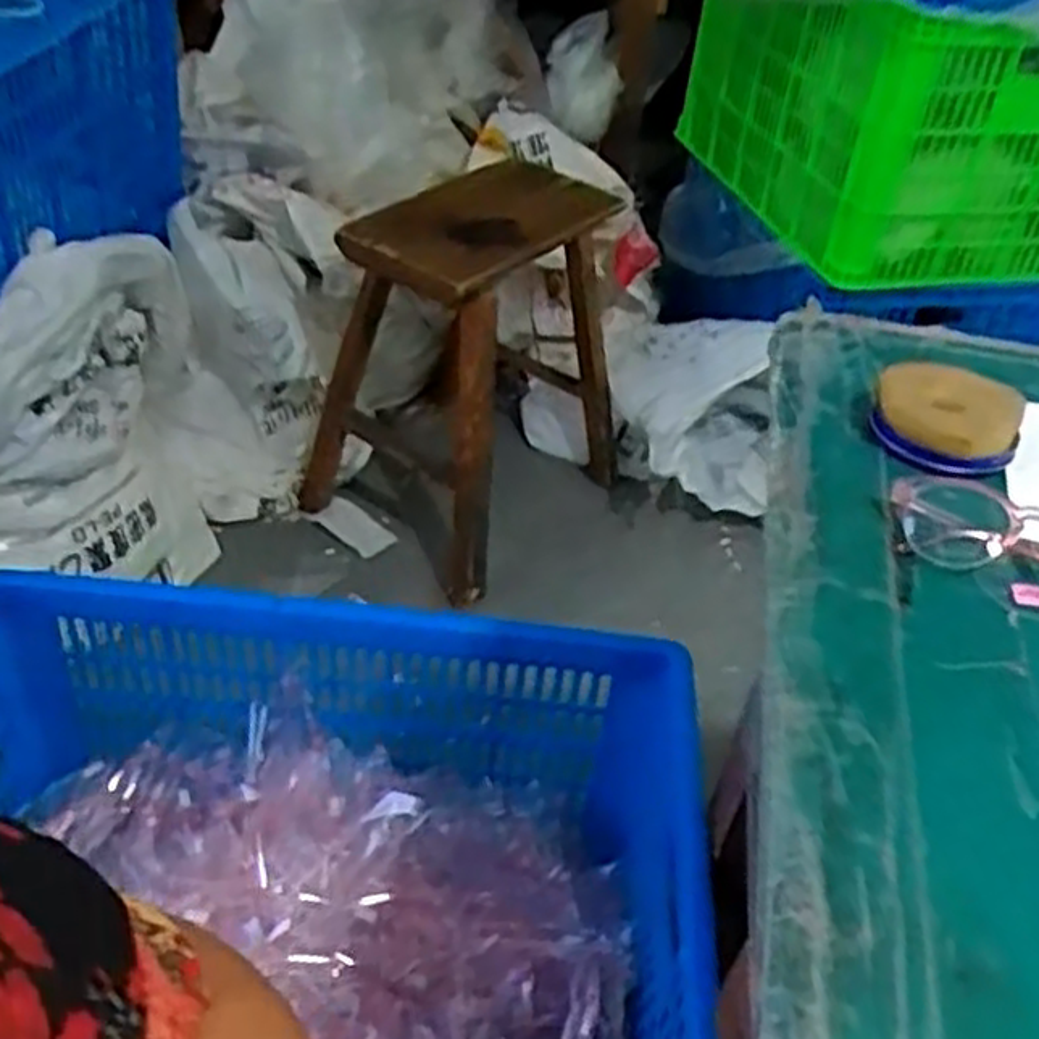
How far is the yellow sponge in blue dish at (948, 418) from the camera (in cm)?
57.0
